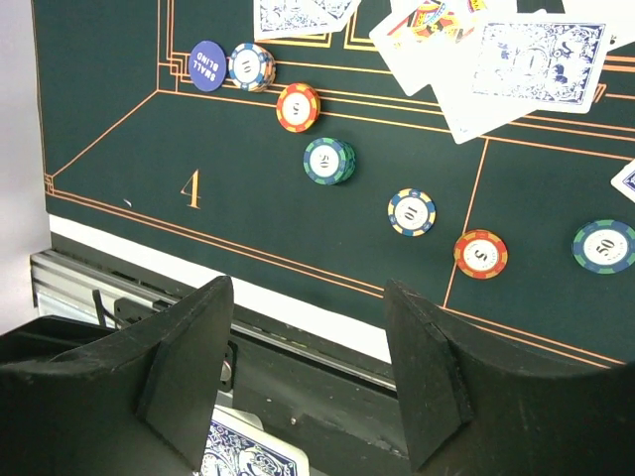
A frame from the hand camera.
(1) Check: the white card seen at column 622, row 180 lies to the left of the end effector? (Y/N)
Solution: N
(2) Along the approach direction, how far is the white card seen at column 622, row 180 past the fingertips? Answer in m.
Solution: 0.125 meters
